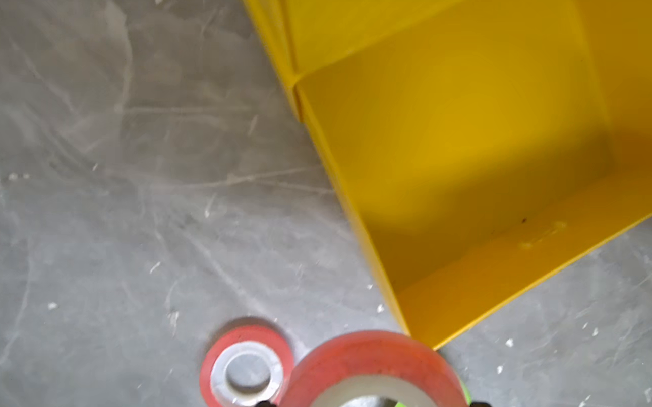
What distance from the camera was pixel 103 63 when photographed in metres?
0.200

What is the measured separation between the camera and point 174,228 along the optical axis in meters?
0.201

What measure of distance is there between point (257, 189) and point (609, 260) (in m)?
0.240

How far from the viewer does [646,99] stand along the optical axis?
17.8 cm

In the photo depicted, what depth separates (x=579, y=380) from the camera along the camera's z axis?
210mm

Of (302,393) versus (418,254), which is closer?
(302,393)

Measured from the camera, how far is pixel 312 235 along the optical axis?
0.204m

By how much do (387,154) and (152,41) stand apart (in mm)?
140

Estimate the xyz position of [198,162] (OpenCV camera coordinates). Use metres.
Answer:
(-0.069, -0.020, 0.201)

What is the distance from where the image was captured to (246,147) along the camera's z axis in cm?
20.2

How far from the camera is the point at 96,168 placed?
200 mm

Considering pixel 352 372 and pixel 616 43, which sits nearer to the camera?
pixel 352 372

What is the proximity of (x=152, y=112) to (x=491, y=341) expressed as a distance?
0.242 m

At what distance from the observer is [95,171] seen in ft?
0.655

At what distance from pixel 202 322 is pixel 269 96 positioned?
0.419 ft

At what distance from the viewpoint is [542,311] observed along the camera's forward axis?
0.209 m

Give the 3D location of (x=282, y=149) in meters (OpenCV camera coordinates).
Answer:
(-0.024, -0.028, 0.203)

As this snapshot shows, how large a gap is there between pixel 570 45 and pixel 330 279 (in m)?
0.208

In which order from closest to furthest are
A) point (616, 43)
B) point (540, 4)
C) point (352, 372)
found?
1. point (352, 372)
2. point (616, 43)
3. point (540, 4)

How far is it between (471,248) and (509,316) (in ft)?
0.170

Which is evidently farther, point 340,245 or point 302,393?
point 340,245

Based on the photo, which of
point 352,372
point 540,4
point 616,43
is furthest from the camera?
point 540,4

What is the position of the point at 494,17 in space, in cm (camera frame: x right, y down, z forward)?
(10.5, -10.7, 20.6)
